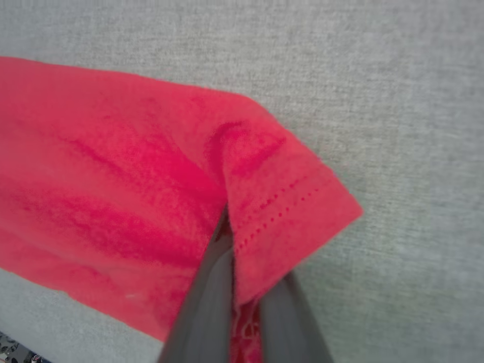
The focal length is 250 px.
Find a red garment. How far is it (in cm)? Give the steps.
Location: (89, 162)
Edge pixels: (102, 311), (147, 78)
Size in pixels = sqrt((147 - 102)^2 + (311 - 78)^2) = 237 px
Physical size ≈ 13.4 cm
Depth = focal length * physical size / size in pixels = 250 * 13.4 / 237 = 14.1 cm
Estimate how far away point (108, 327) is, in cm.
15.1
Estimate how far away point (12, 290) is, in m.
0.180
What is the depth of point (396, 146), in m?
0.096
